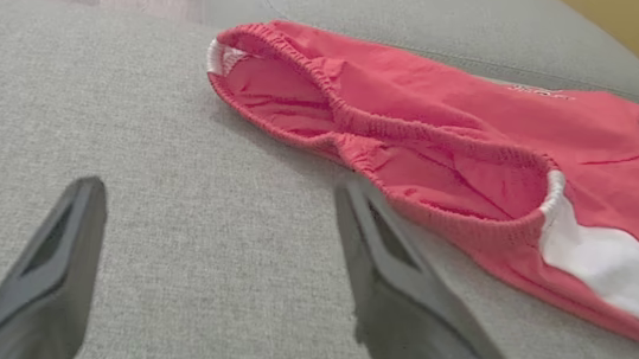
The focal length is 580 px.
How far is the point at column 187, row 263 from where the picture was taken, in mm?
221 mm
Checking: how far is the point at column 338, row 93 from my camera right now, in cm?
30.5 cm
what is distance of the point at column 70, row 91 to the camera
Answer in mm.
291 mm
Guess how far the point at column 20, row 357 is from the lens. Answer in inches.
2.7 in
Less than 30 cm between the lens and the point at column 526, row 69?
no
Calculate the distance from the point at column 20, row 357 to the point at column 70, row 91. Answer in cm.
25.2 cm
